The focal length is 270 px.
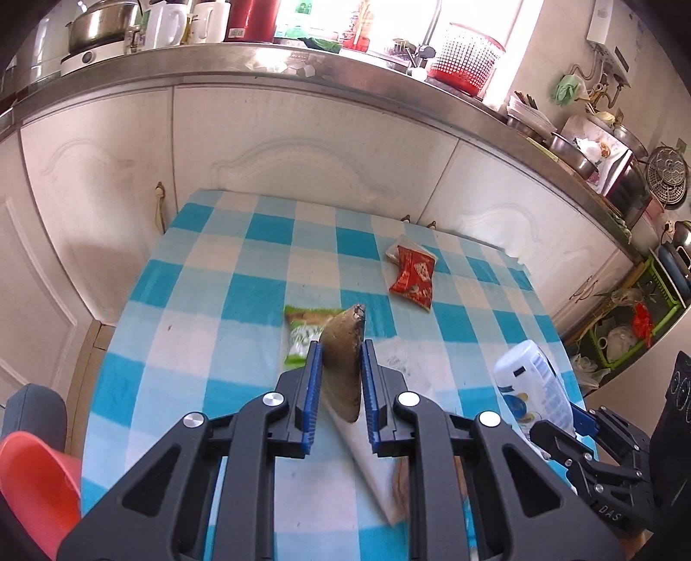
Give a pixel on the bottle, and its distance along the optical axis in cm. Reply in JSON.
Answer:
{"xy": [536, 384], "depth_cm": 12.5}

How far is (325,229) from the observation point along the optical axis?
0.342 m

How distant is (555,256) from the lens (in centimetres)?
52.4

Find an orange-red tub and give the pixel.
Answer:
[35, 475]

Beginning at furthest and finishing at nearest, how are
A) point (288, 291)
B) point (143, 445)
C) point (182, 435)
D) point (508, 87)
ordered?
point (508, 87) → point (288, 291) → point (143, 445) → point (182, 435)

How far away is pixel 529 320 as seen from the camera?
1.112 feet

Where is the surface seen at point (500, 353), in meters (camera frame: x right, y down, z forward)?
(0.196, 0.088, 0.276)

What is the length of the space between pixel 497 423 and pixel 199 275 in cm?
26.1

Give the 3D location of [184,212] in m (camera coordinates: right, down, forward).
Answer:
(-0.204, -0.090, 0.292)

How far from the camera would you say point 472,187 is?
0.380 metres

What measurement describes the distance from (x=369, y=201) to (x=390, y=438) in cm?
37.2

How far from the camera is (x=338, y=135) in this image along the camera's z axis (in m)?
0.308

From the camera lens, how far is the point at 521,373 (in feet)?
0.437

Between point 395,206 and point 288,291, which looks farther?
point 395,206

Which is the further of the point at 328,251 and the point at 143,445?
the point at 328,251

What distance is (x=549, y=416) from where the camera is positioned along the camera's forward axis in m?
0.116

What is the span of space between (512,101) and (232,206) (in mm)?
908

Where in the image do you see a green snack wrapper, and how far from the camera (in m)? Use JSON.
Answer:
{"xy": [302, 335], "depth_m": 0.197}

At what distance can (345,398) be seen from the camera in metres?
0.112

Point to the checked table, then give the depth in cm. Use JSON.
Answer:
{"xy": [216, 302], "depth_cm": 22.3}

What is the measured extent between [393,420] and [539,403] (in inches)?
5.09

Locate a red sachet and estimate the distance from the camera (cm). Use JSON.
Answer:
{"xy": [413, 276], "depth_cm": 29.3}
